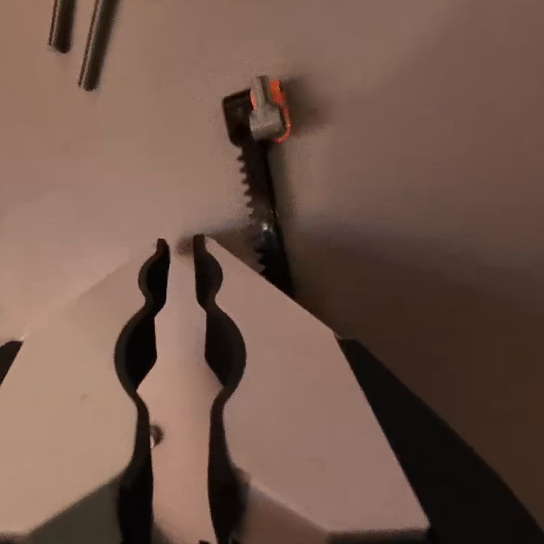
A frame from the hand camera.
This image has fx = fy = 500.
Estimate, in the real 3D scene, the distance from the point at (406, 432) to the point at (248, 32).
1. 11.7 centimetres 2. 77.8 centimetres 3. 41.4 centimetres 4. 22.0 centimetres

1.

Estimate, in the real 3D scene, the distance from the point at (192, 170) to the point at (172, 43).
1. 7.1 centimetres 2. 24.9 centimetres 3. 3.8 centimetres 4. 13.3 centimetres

3.

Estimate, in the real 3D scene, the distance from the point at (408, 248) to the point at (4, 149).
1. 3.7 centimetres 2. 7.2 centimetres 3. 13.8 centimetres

3.

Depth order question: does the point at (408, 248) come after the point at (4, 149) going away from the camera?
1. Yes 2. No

2.

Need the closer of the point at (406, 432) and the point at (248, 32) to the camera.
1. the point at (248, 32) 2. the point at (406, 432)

2.

